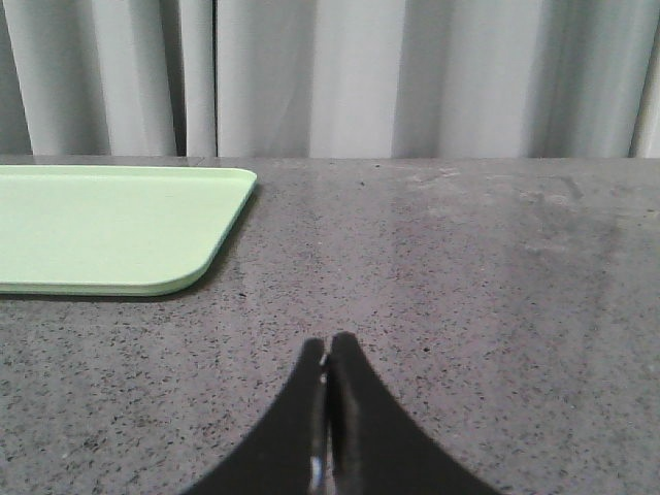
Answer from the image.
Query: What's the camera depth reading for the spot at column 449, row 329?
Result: 296 mm.
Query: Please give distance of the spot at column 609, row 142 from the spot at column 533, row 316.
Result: 442 mm.
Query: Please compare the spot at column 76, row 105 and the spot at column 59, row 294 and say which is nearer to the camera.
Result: The spot at column 59, row 294.
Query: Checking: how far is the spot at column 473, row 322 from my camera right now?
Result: 303 mm.
